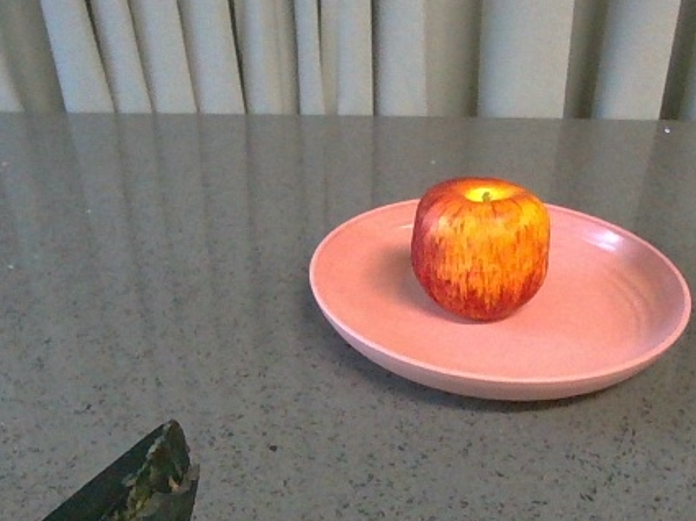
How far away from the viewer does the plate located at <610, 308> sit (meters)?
0.347m or so.
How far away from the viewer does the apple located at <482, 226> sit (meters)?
0.305m or so.
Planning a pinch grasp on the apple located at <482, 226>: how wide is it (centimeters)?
Probably around 6.8cm.
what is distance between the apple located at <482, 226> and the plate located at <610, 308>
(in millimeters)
roughly 94mm
